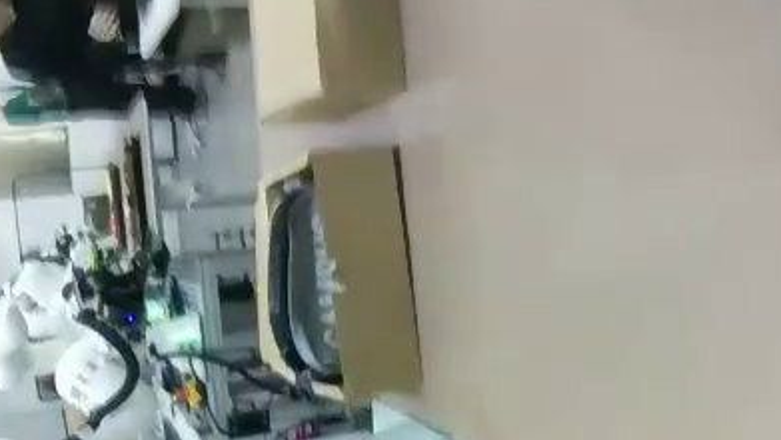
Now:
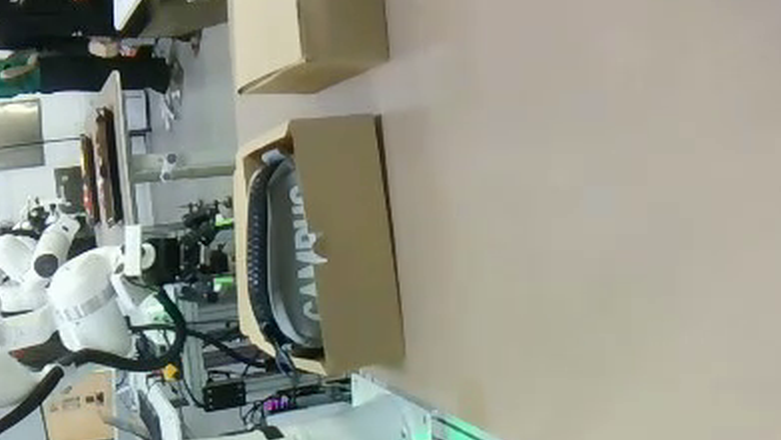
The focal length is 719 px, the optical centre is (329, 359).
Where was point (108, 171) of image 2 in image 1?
[135, 199]
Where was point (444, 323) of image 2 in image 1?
[459, 350]
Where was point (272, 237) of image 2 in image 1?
[293, 265]
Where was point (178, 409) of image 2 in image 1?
[203, 436]
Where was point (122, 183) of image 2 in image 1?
[149, 211]
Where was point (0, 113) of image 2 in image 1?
[29, 140]
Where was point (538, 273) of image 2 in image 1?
[549, 300]
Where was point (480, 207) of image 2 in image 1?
[493, 235]
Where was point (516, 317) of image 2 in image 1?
[528, 343]
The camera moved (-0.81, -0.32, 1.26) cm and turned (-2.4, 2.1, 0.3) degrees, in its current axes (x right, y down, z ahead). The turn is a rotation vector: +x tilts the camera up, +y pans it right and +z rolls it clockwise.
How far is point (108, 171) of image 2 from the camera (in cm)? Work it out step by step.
Match in image 1: (135, 199)
Lens distortion: too large to triangulate
Depth by eye ≈ 232.9 cm
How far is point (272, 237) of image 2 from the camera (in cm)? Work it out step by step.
Match in image 1: (293, 265)
Lens distortion: small
Without the rotation = (293, 265) rotated by (2.4, -2.1, -0.3) degrees = (266, 234)
Shift in x = 266 - 272 = -6 px, too small to triangulate
Depth by eye ≈ 74.8 cm
